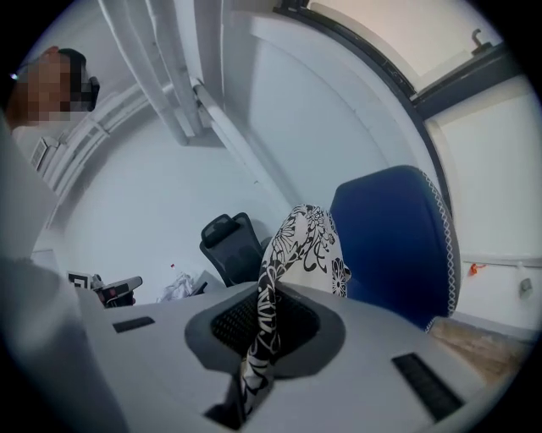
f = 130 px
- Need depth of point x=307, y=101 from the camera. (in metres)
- Roughly 0.393 m from the viewpoint.
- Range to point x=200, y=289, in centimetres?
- 66.5 cm from the camera.
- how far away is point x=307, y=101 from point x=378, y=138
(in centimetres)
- 30.6 cm
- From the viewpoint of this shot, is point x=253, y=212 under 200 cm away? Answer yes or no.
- yes
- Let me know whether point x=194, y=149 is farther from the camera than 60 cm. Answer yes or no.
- yes
